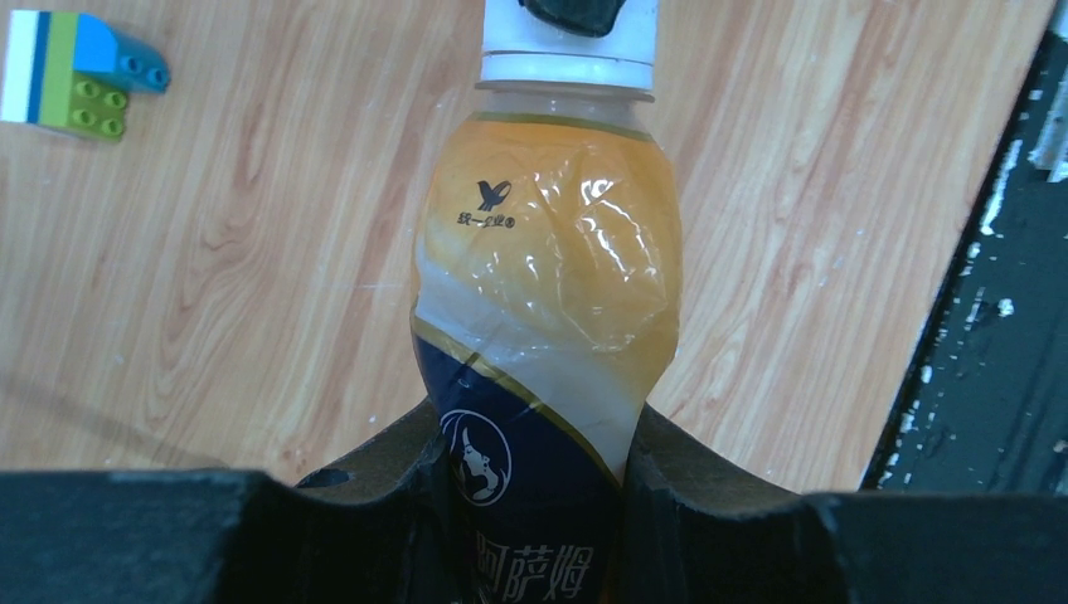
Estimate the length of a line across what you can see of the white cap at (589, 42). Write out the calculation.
Actual size ~ 2.8 cm
Endpoints: (484, 36), (655, 46)
Size in the image = sqrt((655 - 484)**2 + (46 - 36)**2) = 171 px
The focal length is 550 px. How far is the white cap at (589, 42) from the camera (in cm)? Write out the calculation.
Distance = focal length * actual size / size in the image = 550 * 2.8 / 171 = 9.0 cm
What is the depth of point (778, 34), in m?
0.254
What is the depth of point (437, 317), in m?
0.085
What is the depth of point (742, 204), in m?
0.258
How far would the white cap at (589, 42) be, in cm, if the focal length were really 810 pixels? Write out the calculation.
Distance = focal length * actual size / size in the image = 810 * 2.8 / 171 = 13.3 cm
